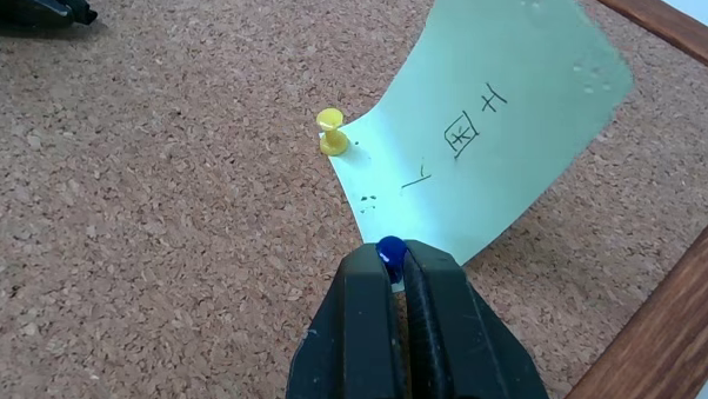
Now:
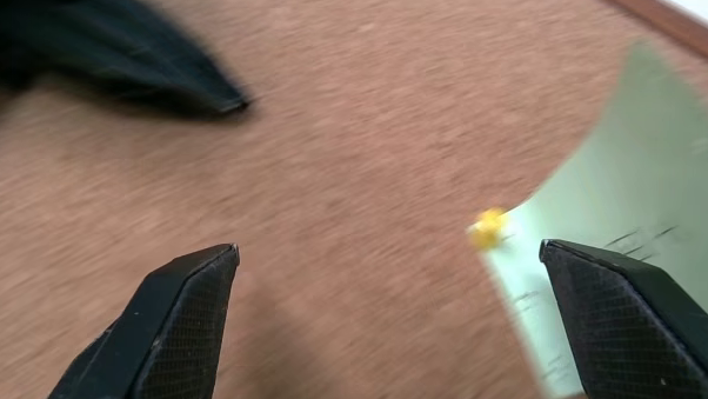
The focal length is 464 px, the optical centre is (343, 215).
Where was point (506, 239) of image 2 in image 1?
[349, 148]
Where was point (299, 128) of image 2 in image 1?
[146, 45]
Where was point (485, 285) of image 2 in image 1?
[324, 190]
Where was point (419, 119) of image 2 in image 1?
[276, 37]
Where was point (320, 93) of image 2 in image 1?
[174, 12]
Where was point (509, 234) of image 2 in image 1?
[353, 143]
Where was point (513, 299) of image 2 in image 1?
[351, 204]
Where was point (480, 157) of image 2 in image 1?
[335, 71]
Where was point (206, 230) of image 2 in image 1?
[29, 143]
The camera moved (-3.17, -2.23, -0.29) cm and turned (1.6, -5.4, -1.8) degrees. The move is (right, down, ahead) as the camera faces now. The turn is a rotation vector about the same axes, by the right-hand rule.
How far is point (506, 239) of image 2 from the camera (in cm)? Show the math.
In image 1: (349, 148)
Lens distortion: small
With the camera's turn undone = (349, 148) rotated by (-1.6, 5.4, 1.8) degrees = (395, 162)
Disparity in x = 395 − 506 = -111 px
Pixels from centre = 395 − 343 = 52 px
Depth = (focal length × move right − pixels from centre × move ahead) ÷ disparity = (464 × (-3.17) − 52 × (-0.29)) ÷ (-111) = (-1470.88 − (-15.08)) ÷ (-111) = -1455.8 ÷ (-111) = 13.1 cm
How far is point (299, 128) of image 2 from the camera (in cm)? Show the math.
In image 1: (146, 45)
Lens distortion: small
With the camera's turn undone = (146, 45) rotated by (-1.6, 5.4, 1.8) degrees = (202, 60)
Disparity in x = 202 − 299 = -97 px
Pixels from centre = 202 − 343 = -141 px
Depth = (focal length × move right − pixels from centre × move ahead) ÷ disparity = (464 × (-3.17) − (-141) × (-0.29)) ÷ (-97) = (-1470.88 − 40.89) ÷ (-97) = -1511.77 ÷ (-97) = 15.6 cm
